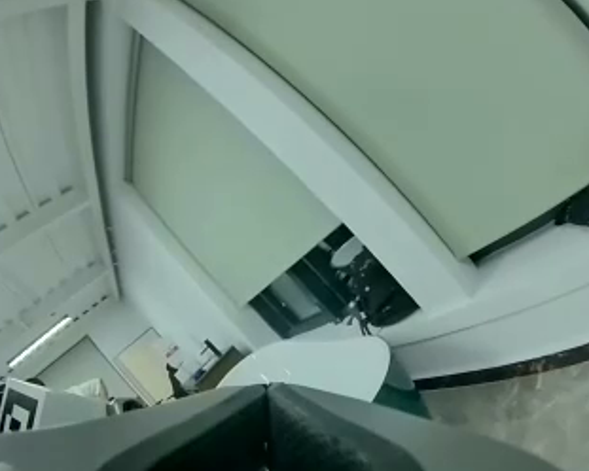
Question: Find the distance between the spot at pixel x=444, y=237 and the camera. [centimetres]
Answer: 93.7

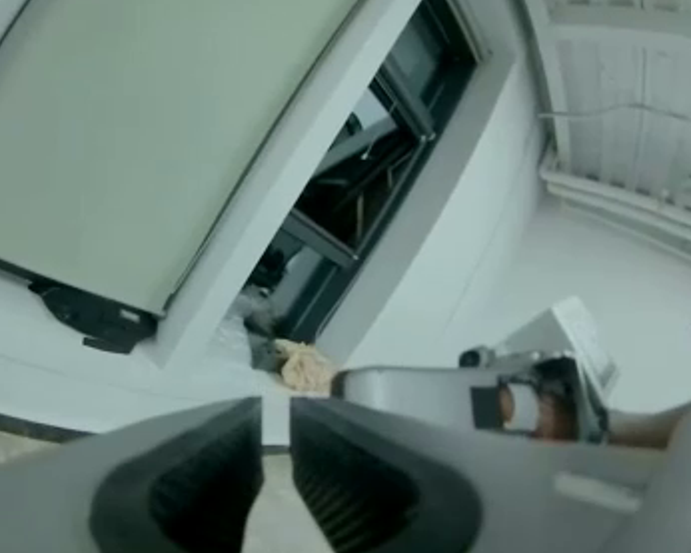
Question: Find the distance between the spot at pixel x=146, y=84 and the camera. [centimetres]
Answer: 53.0

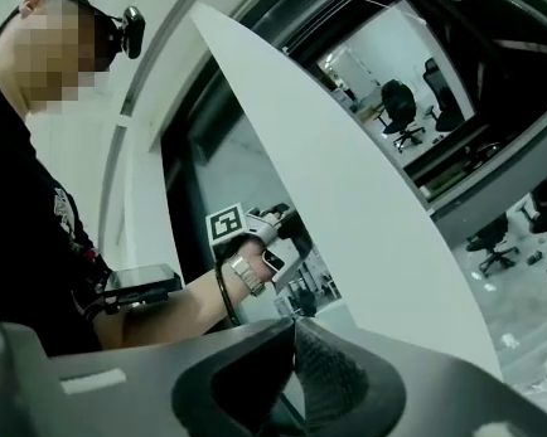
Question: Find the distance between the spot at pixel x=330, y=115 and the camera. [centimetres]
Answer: 15.1

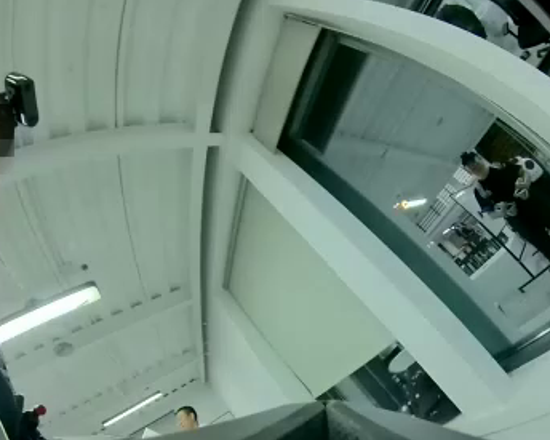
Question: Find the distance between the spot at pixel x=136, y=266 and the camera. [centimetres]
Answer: 217.2

